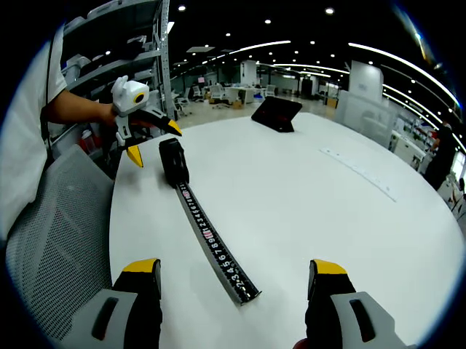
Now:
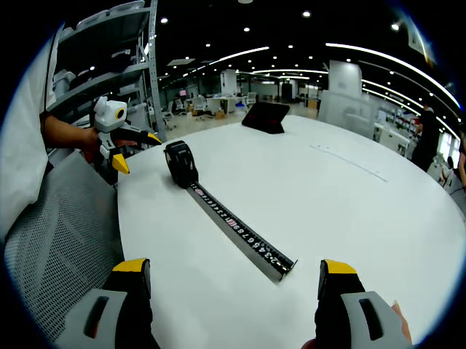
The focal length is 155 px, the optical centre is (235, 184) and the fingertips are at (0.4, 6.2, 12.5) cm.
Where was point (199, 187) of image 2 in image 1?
[188, 188]
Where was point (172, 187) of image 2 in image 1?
[164, 185]
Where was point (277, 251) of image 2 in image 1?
[245, 275]
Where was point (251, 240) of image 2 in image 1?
[222, 257]
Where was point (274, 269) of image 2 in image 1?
[237, 294]
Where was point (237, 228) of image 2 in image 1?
[211, 242]
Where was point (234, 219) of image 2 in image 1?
[212, 231]
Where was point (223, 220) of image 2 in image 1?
[200, 231]
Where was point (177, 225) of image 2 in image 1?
[159, 227]
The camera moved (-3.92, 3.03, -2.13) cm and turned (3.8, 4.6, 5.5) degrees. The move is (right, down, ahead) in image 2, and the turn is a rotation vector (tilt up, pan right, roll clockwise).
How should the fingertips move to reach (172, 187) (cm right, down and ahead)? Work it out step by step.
In image 1: (164, 185)
Lens distortion: too large to triangulate
Depth ≈ 30.6 cm
Right of the camera ≈ -13.1 cm
Down from the camera ≈ 0.7 cm
From the fingertips = (right, down, depth) - fingertips = (-13.1, 0.7, 30.6) - (0.4, 6.2, 12.5) = (-13.5, -5.5, 18.1) cm
Between the fingers? no
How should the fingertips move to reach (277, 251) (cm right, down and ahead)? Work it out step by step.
In image 1: (245, 275)
Lens distortion: too large to triangulate
Depth ≈ 16.4 cm
Right of the camera ≈ 4.9 cm
Down from the camera ≈ 7.9 cm
From the fingertips = (right, down, depth) - fingertips = (4.9, 7.9, 16.4) - (0.4, 6.2, 12.5) = (4.5, 1.7, 3.9) cm
Between the fingers? no
